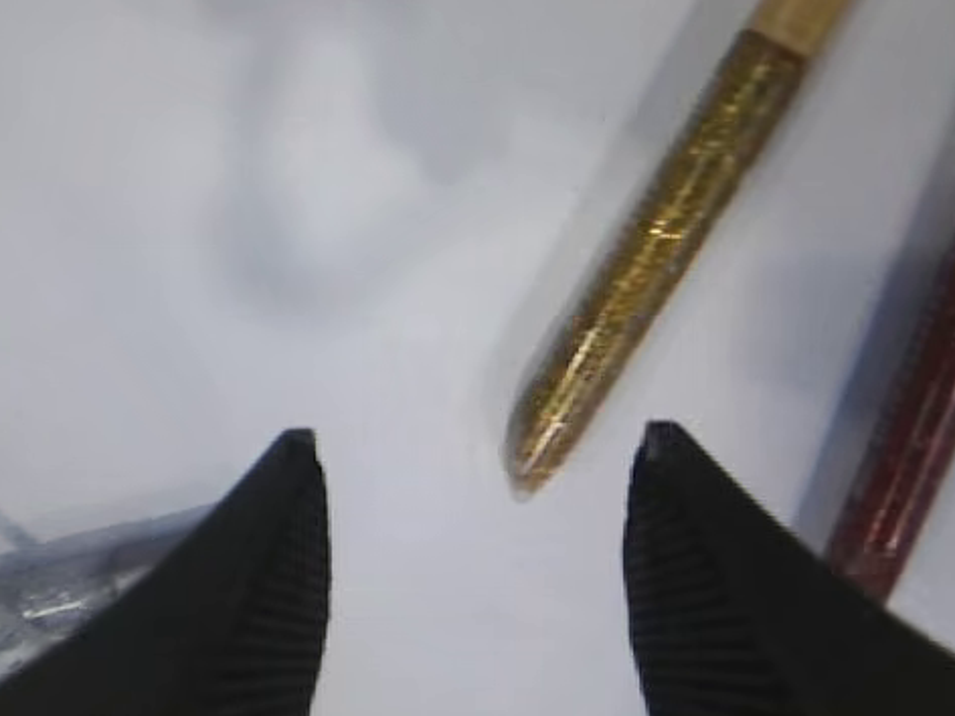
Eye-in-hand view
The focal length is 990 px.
The lateral and vertical move bringing the gripper in line with the gold glitter glue pen @ (703,170) is 0.04 m right and 0.01 m up.
The gold glitter glue pen @ (703,170) lies ahead of the gripper tips, along the gripper axis, by 0.06 m.
